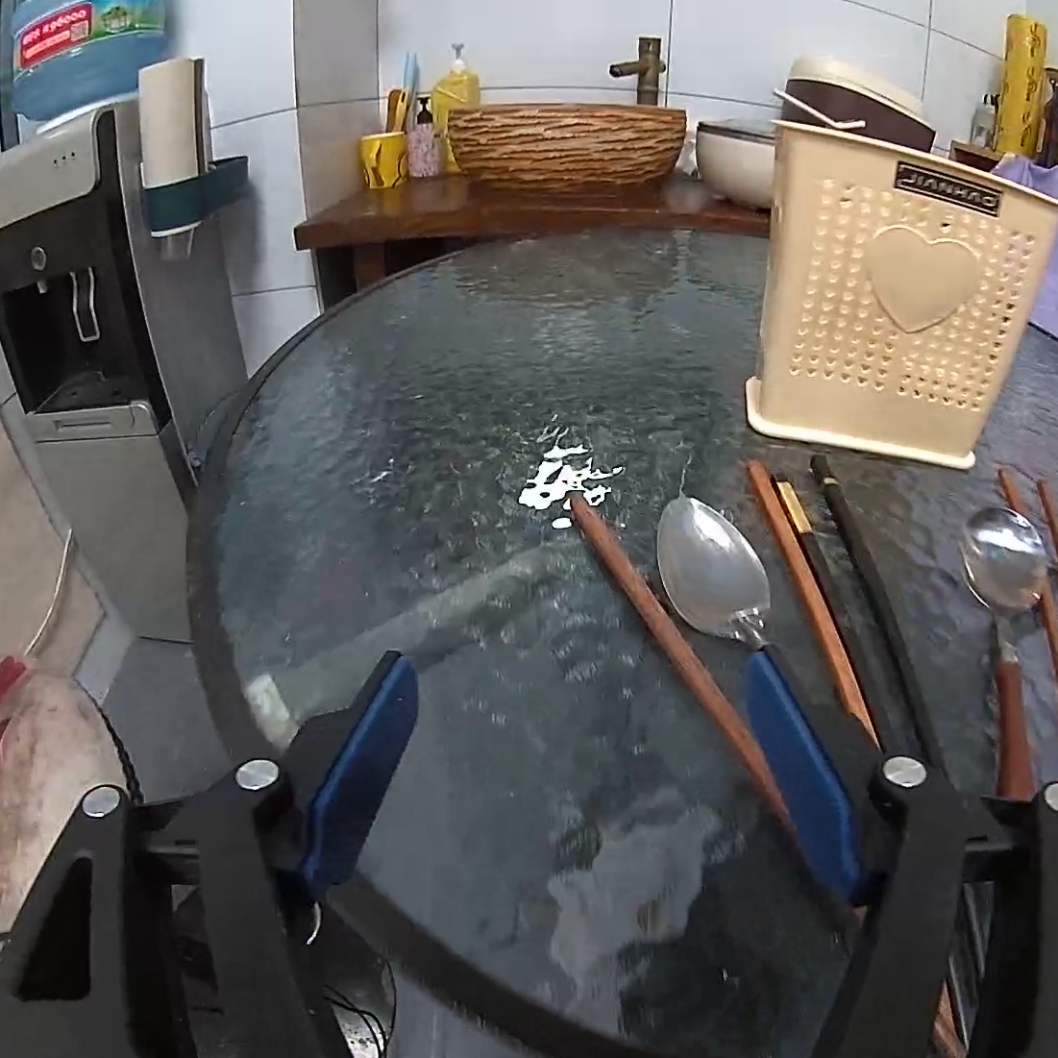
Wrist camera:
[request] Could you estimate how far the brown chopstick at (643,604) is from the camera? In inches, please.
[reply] 7.9 in.
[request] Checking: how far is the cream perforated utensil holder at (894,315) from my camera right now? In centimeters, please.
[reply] 23.9 cm, roughly.
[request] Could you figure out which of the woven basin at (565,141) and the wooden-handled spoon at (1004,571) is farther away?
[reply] My answer is the woven basin.
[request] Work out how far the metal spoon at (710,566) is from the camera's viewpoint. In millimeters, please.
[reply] It's 203 mm away.
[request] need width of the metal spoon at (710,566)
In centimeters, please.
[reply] Probably around 4.2 cm.
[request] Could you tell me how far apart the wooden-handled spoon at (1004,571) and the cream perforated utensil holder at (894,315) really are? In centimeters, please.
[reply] approx 12.6 cm
